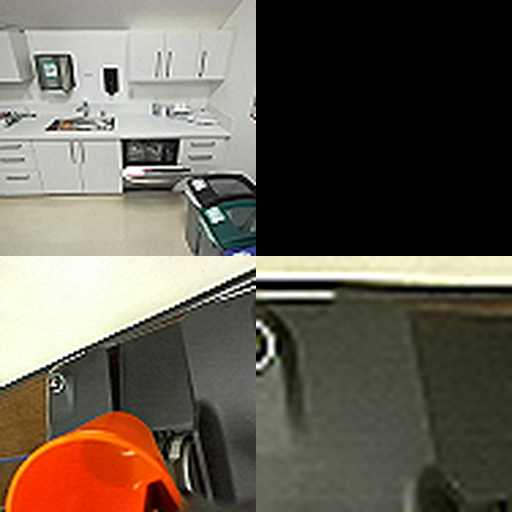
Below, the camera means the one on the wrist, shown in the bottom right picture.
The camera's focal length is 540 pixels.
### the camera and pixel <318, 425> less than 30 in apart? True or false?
true

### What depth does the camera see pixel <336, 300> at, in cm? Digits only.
55.6

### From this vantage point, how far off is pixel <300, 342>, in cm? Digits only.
52.7

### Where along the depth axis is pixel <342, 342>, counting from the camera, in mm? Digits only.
542

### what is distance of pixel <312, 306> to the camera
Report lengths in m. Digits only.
0.545

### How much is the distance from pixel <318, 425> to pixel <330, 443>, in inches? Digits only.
0.8

